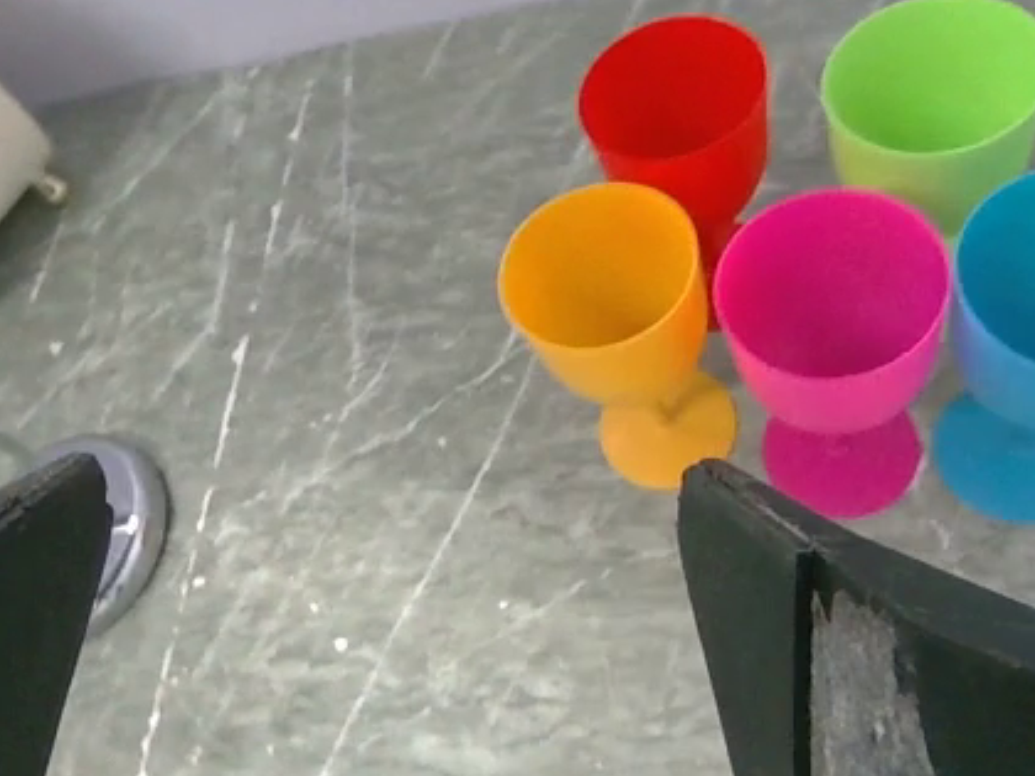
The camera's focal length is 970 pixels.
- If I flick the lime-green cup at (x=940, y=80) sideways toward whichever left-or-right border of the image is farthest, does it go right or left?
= left
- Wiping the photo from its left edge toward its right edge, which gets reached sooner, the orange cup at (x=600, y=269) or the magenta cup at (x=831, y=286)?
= the orange cup
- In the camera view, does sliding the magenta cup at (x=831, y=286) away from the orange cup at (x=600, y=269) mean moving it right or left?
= right
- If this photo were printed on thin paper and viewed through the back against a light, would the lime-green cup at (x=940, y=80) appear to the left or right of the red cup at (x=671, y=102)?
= left
